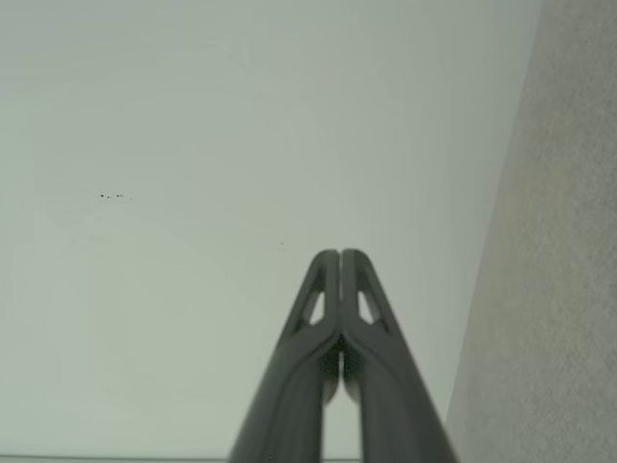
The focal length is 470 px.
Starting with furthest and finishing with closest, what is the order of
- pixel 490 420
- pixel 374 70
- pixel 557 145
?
pixel 374 70 > pixel 490 420 > pixel 557 145

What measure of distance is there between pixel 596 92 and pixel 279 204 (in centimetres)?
50.3

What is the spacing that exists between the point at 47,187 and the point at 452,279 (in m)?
0.635

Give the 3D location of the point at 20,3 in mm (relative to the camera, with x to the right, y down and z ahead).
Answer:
(-340, -270, 555)

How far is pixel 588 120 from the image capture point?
0.779ft

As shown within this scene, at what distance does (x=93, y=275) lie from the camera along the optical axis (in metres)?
0.768

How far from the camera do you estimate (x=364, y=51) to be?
1.861 feet

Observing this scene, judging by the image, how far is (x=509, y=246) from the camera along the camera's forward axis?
0.355 meters

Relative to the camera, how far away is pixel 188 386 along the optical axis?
0.897 m

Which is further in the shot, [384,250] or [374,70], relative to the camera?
[384,250]

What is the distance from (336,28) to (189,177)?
290 millimetres

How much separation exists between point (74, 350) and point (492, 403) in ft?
2.495

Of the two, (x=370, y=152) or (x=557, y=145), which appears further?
(x=370, y=152)

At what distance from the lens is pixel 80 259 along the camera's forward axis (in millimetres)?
752

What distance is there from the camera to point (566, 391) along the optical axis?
0.255 meters

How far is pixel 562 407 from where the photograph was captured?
0.259m

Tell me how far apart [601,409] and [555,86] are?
0.620ft

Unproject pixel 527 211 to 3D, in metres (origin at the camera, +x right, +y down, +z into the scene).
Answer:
(0.156, -0.015, 0.320)

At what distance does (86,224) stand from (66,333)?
0.250 meters

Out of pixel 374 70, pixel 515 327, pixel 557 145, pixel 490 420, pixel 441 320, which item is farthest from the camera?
pixel 441 320

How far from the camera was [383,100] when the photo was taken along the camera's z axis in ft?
1.964

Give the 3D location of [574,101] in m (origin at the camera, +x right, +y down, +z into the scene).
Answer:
(0.151, -0.074, 0.253)

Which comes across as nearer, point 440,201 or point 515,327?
point 515,327
